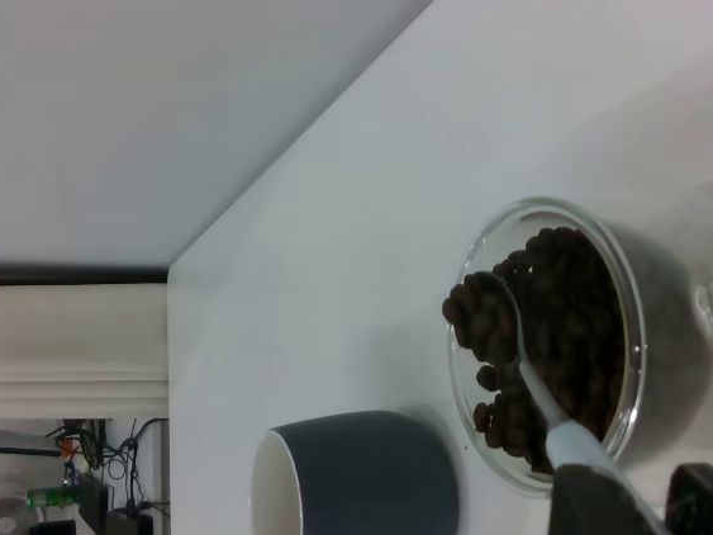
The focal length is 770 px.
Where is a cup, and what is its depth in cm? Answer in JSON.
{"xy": [355, 491], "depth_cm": 36.5}
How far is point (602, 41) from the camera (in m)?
0.310
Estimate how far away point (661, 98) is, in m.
0.284
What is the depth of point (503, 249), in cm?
25.3
